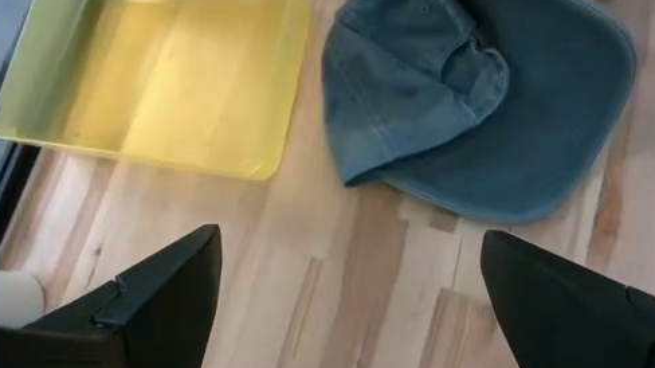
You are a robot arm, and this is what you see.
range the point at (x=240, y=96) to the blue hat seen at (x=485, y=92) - 8 in
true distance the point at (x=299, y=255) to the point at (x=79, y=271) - 8 in
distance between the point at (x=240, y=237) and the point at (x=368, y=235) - 4 in
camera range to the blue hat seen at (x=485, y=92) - 13 in
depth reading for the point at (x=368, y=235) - 13 in
